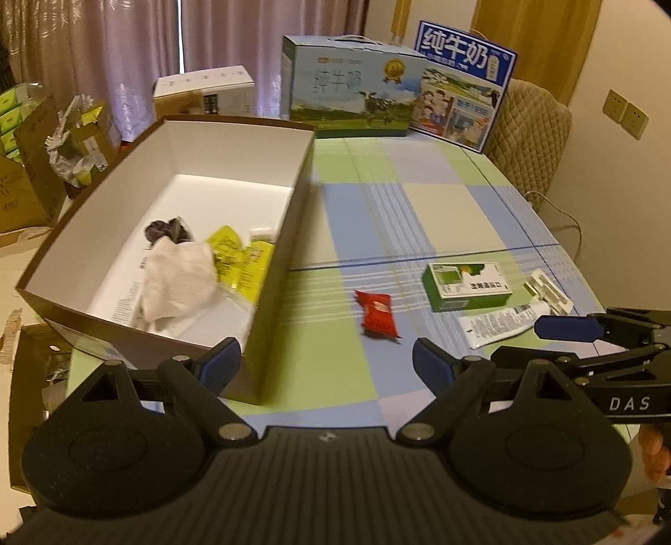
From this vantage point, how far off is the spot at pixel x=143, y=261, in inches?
12.0
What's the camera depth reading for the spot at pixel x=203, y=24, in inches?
37.9
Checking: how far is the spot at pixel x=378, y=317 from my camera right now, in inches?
12.3
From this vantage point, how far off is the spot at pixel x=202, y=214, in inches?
16.3
